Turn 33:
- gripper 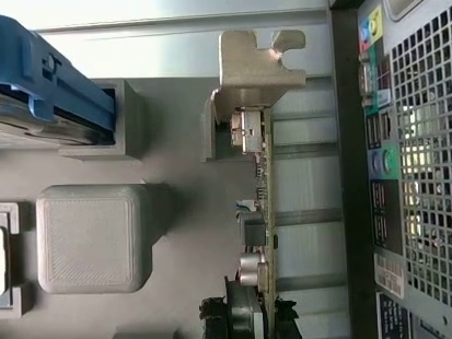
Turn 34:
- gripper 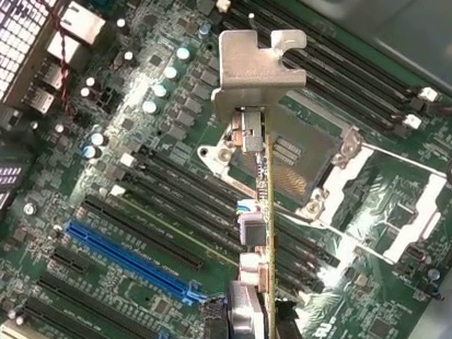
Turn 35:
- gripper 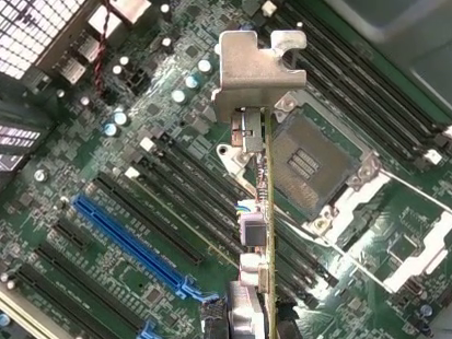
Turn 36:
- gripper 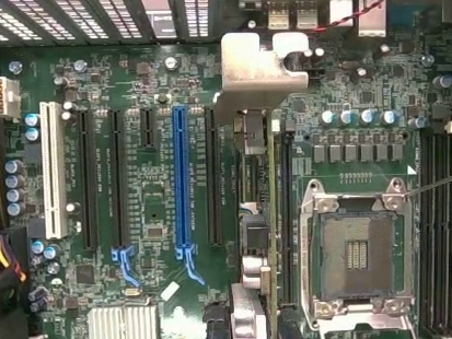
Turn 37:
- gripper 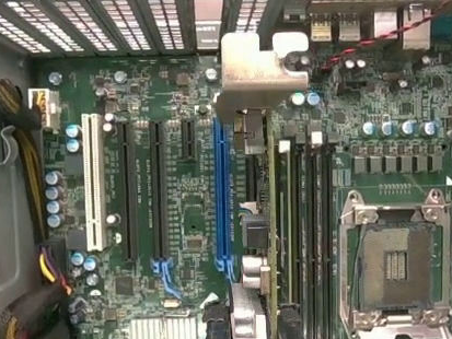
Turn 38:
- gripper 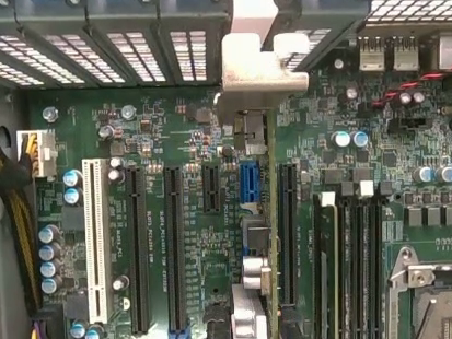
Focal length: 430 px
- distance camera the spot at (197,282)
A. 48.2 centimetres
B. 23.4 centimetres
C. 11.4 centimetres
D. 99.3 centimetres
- B
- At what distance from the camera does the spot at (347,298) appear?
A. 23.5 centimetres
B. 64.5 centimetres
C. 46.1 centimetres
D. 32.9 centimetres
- A
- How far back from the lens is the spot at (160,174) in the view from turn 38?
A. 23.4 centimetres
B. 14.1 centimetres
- A
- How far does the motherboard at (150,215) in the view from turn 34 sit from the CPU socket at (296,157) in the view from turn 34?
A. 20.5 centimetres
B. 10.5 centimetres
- B
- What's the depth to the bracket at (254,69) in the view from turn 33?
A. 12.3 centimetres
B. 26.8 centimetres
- A
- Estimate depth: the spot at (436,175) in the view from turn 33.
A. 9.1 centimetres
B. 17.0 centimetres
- B
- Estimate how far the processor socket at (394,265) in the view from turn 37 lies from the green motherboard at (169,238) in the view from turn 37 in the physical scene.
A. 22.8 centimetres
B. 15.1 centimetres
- B
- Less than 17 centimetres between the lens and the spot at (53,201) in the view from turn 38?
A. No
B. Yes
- A
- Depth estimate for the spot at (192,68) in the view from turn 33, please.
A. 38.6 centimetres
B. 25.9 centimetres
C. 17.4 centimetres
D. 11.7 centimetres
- B
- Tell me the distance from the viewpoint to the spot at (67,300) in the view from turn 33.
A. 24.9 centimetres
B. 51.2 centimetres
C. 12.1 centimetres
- A
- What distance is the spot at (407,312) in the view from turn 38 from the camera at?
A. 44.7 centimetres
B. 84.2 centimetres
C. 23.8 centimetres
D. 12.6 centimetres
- C
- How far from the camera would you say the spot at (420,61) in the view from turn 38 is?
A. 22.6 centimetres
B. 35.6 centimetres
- A
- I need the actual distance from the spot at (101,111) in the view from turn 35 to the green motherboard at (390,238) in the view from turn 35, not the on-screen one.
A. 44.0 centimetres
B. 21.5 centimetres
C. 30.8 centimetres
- B
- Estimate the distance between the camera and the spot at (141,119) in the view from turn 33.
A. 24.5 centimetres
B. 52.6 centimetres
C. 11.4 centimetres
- A
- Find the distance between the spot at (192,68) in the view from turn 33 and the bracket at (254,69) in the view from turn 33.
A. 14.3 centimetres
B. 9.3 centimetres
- A
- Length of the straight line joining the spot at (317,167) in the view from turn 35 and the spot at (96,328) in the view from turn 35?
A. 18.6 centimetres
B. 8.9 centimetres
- A
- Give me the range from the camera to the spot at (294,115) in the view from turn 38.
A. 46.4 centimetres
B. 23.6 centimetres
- B
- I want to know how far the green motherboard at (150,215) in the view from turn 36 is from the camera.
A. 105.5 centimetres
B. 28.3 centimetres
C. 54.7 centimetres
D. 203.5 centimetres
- B
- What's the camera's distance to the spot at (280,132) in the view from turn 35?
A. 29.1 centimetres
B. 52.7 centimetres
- A
